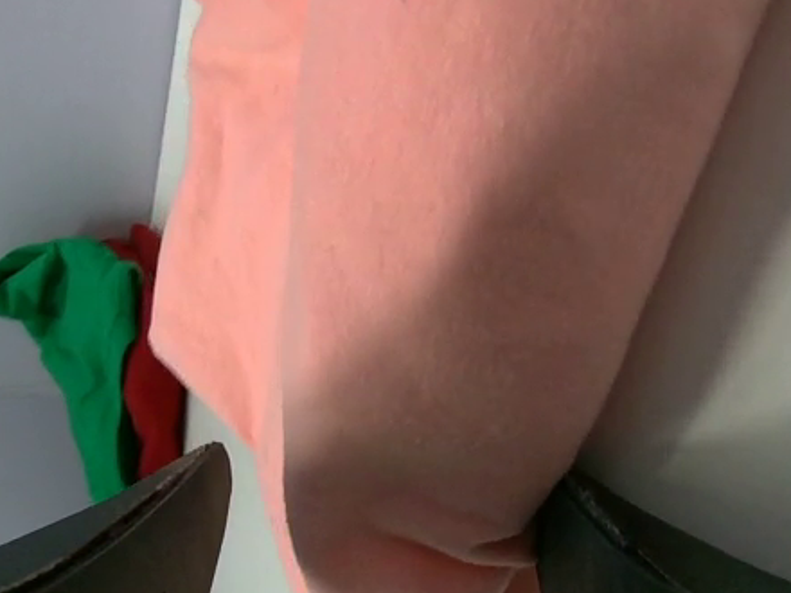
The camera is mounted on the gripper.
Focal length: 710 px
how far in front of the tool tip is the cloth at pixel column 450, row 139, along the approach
Around 1 cm to go.
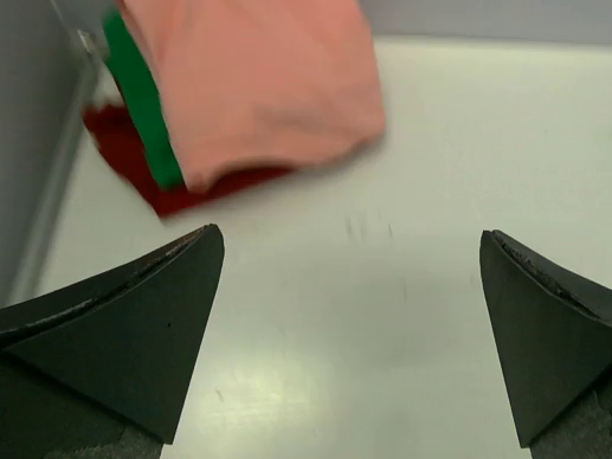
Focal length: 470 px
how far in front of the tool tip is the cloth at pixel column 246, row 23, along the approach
Around 29 cm to go.
